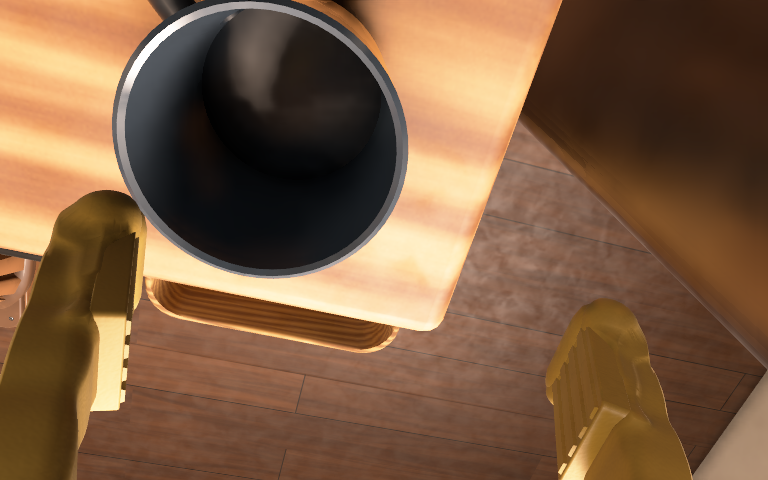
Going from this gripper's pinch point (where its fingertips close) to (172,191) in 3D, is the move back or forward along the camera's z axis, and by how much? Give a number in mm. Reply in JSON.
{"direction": "forward", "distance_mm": 51}

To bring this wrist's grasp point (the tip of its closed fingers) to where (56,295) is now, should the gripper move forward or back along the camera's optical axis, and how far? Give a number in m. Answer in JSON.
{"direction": "back", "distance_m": 0.042}

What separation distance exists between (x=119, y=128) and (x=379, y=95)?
111mm

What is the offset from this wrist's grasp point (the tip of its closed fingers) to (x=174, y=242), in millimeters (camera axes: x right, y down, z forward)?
(-61, -13, 40)

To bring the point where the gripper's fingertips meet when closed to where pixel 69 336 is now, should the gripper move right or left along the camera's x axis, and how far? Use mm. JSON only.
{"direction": "left", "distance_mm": 43}

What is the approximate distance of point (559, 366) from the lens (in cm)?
13.6

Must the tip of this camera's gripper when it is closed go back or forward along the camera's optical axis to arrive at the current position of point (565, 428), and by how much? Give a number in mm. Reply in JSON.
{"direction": "back", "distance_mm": 18}

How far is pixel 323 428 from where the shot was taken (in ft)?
4.802

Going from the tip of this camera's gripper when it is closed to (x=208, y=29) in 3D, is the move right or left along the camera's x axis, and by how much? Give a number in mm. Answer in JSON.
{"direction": "left", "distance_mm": 57}

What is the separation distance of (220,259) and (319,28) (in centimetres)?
10.5

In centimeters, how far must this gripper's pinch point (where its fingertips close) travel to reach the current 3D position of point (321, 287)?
15.2

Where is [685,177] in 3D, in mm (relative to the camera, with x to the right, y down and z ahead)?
(190, -39, 350)

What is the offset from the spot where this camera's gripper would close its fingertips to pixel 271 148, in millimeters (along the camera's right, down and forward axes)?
(-45, -54, 110)

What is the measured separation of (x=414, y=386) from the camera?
4.632 ft

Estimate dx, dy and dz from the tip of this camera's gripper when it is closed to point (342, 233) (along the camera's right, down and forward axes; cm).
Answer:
(-0.9, -1.6, 5.5)

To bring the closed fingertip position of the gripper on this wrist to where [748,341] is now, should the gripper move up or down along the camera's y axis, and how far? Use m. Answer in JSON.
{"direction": "down", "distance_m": 0.038}

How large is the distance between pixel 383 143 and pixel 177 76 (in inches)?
3.02

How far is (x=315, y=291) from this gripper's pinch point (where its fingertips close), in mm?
154

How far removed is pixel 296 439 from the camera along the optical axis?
147.8 cm

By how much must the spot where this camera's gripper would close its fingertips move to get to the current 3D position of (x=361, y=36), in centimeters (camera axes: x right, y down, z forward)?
(-0.2, -7.4, 3.0)
